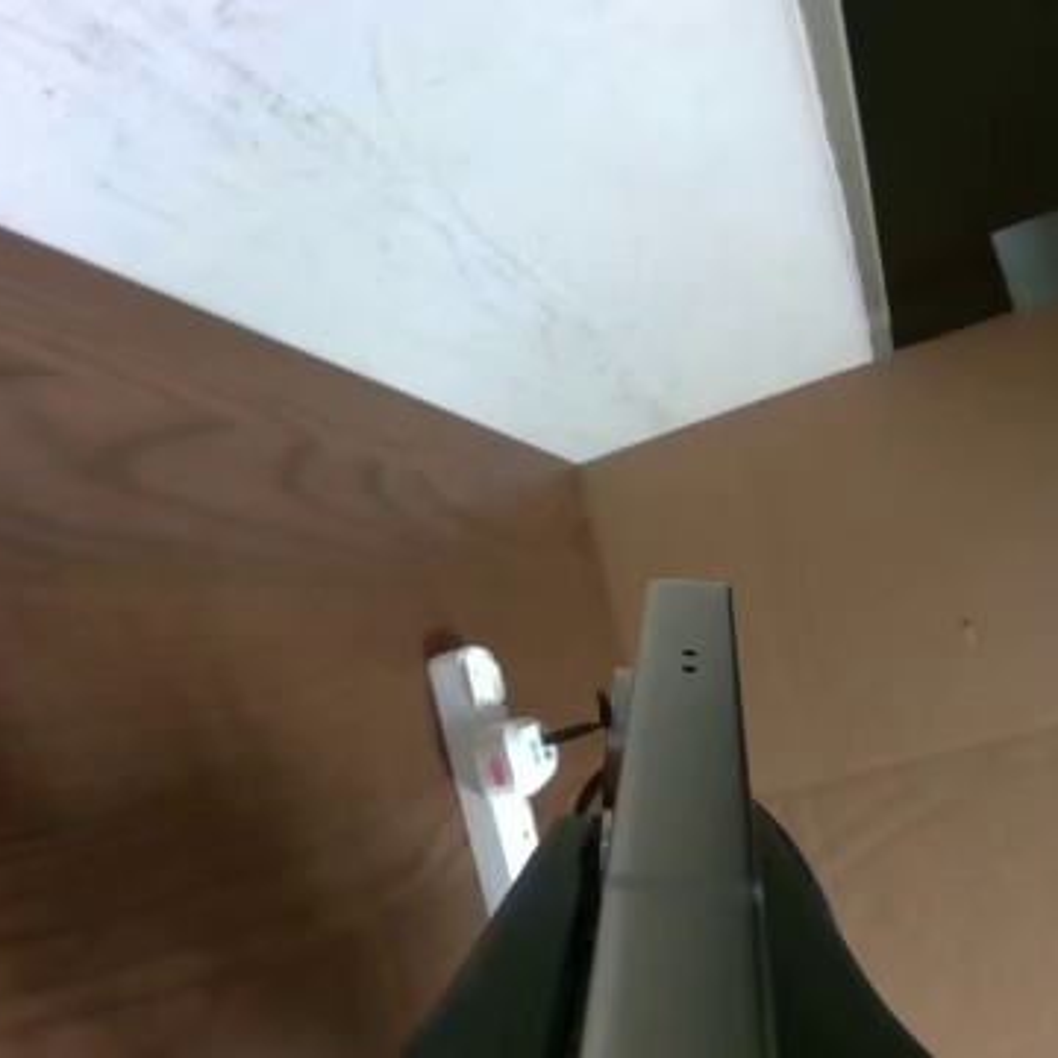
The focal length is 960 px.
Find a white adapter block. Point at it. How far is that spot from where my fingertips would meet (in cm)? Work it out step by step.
Where the fingertips would meet: at (657, 868), depth: about 9.5 cm
White adapter block: at (504, 762), depth: about 61.8 cm
Forward = object depth - fingertip depth = 61.8 - 9.5 = 52.3 cm
Right of the fingertips: about -10.5 cm
Down from the fingertips: about 11.6 cm
Total distance = sqrt(forward^2 + right^2 + down^2) = sqrt(52.3^2 + (-10.5)^2 + 11.6^2) = 54.6 cm
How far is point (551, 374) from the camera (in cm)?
80.2
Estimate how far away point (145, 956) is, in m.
0.378
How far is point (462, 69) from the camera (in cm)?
40.4
